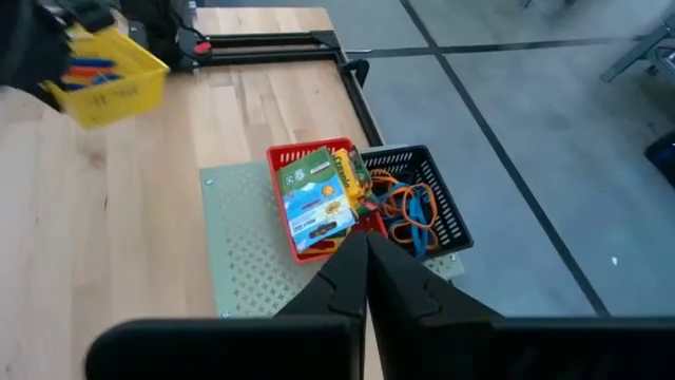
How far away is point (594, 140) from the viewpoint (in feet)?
7.55

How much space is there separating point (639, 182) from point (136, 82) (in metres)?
2.84

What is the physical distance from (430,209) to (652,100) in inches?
132.18

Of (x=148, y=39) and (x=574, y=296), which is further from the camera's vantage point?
(x=574, y=296)

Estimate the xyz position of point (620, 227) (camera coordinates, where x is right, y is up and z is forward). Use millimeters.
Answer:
(1645, -225, 1962)

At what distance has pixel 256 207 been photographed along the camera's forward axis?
444mm

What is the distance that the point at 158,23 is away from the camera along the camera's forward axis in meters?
0.62

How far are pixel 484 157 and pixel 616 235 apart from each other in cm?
85.1

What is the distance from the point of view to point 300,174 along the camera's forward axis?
0.41 m

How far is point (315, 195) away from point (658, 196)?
8.967 ft

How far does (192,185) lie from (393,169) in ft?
1.11

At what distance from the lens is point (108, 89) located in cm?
36.9

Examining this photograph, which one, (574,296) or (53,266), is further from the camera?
(574,296)

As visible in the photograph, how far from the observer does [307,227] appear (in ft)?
1.22

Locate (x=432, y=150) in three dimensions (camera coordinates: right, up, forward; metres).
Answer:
(0.549, 0.216, 1.944)

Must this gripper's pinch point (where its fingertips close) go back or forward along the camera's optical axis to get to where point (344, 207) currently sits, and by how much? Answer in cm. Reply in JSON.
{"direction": "forward", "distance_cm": 25.7}

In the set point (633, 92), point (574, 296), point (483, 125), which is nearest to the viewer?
point (574, 296)

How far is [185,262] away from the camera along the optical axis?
519 millimetres

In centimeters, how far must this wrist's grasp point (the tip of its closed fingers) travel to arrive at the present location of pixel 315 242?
25.7

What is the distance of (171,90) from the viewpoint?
2.190 feet

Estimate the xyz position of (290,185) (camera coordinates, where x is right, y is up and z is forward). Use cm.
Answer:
(-5.4, 0.4, 40.7)

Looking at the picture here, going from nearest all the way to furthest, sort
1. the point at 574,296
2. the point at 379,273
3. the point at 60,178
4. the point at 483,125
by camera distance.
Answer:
the point at 379,273 < the point at 60,178 < the point at 574,296 < the point at 483,125

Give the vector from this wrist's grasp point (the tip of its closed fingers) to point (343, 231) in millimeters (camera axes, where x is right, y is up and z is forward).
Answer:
(-2, -31, 289)

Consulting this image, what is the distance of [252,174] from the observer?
46.7 cm

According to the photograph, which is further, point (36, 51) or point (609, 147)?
point (609, 147)

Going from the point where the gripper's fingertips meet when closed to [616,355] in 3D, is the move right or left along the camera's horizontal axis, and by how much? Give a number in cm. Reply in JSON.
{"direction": "right", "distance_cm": 1.8}

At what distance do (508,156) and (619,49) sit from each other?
2.04 metres
